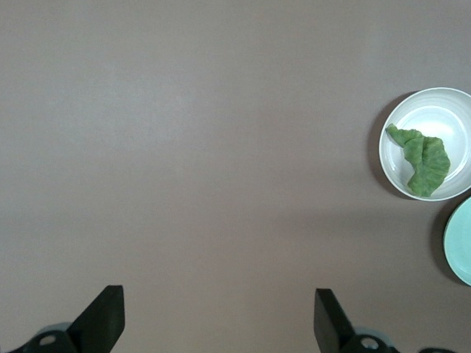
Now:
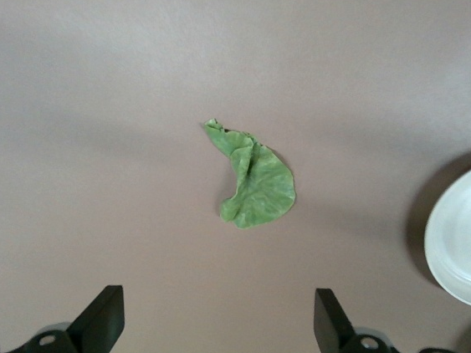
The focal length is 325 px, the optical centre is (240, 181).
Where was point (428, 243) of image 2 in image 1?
[385, 166]
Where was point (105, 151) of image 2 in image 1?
[155, 164]
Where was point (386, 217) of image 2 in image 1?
[354, 159]
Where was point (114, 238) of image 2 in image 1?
[171, 228]
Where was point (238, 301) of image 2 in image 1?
[271, 251]
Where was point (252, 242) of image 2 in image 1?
[270, 202]
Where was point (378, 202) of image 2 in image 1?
[345, 150]
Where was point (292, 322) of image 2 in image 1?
[314, 256]
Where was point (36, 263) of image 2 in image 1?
[113, 266]
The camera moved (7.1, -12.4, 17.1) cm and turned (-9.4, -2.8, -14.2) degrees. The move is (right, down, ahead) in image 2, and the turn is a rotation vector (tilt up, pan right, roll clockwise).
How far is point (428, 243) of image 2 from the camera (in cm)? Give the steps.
Match in image 1: (385, 166)
Lens distortion: small
Corrected for the turn = (385, 166) rotated by (9.4, 2.8, 14.2) degrees = (412, 151)
Shift in y = 151 - 243 = -92 px
Pixels from centre = 151 - 181 = -30 px
Depth = (focal length * move down - pixels from centre * move ahead) / shift = (325 * (-12.4) - (-30) * 17.1) / (-92) = (-4030 - (-513)) / (-92) = -3517 / (-92) = 38.2 cm
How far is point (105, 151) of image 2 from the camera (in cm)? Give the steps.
Match in image 1: (155, 164)
Lens distortion: small
Corrected for the turn = (155, 164) rotated by (9.4, 2.8, 14.2) degrees = (183, 92)
Shift in x = 183 - 105 = 78 px
Pixels from centre = 183 - 240 = -57 px
Depth = (focal length * move right - pixels from centre * move ahead) / shift = (325 * 7.1 - (-57) * 17.1) / 78 = (2307.5 - (-974.7)) / 78 = 3282.2 / 78 = 42.1 cm
